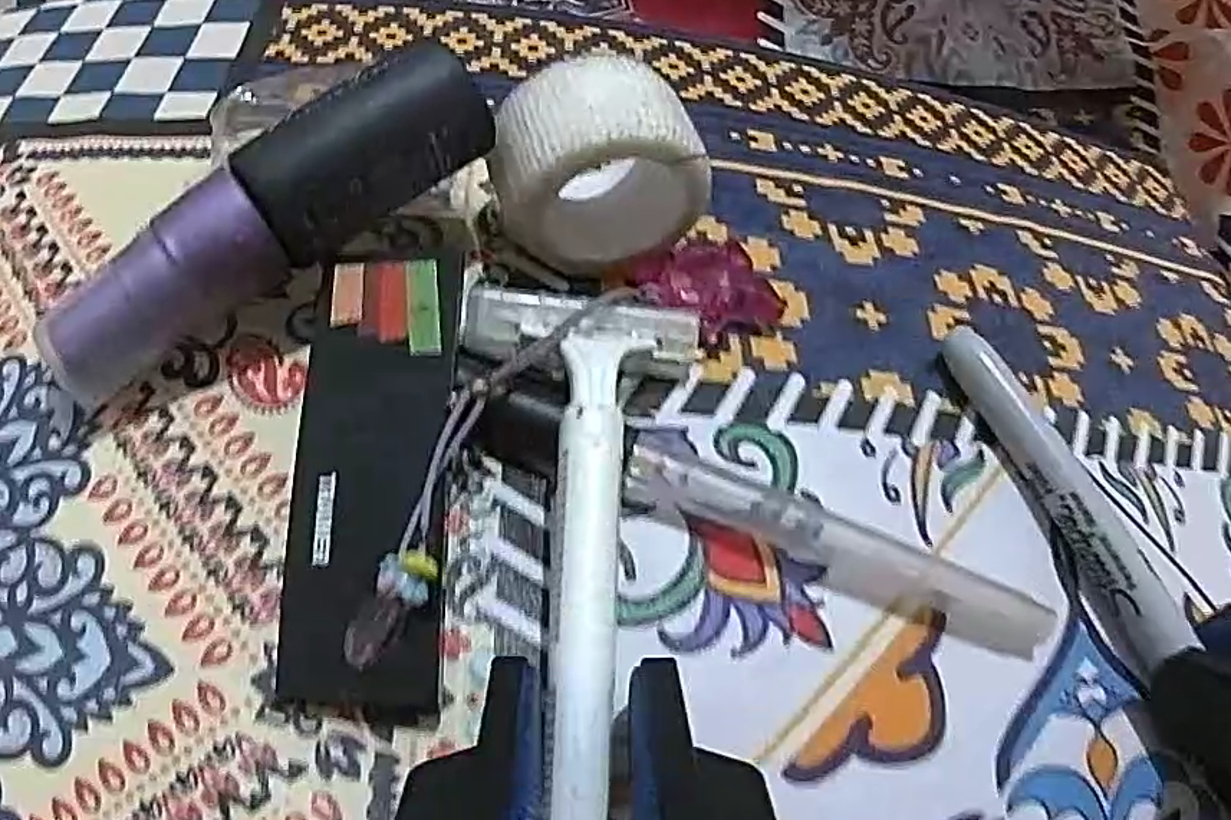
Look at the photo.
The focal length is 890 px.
The white tape roll at pixel (599, 160) less wide than 0.08 meters?
A: No
B: Yes
Answer: B
Quick one: depth of the white tape roll at pixel (599, 160)?
A: 0.081 meters
B: 0.145 meters
Answer: B
